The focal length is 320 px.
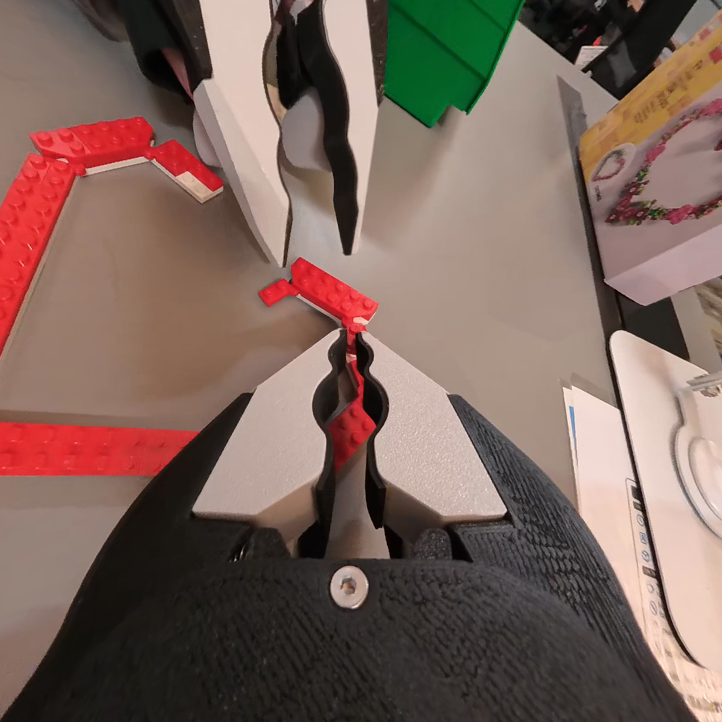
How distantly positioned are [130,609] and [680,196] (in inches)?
16.33

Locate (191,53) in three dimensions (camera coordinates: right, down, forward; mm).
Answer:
(-53, -95, 99)

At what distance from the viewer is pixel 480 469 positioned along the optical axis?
2.91 inches

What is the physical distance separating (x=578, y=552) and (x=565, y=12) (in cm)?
380.3

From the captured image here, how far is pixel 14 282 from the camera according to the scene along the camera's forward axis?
11.5cm

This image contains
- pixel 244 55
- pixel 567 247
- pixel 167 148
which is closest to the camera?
pixel 244 55

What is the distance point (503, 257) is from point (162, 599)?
281mm

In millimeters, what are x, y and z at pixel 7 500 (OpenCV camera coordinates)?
(-111, 44, 99)

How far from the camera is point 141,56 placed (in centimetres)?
11.8

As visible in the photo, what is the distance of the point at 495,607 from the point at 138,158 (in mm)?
215

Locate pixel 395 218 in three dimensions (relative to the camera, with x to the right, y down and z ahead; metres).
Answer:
(0.023, -0.098, 0.224)

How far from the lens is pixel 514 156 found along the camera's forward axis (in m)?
0.333

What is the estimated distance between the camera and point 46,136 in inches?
5.18

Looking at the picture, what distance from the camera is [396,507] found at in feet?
0.229

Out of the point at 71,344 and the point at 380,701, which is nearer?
the point at 380,701

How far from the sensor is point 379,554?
14.0cm

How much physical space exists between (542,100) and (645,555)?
0.505m

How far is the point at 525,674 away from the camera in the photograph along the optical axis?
0.042m

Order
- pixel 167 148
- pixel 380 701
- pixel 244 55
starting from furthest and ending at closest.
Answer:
pixel 167 148
pixel 244 55
pixel 380 701

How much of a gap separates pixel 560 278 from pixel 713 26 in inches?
11.10

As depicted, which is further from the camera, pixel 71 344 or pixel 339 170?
pixel 339 170

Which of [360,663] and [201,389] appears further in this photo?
[201,389]

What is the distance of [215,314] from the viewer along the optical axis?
0.148 m
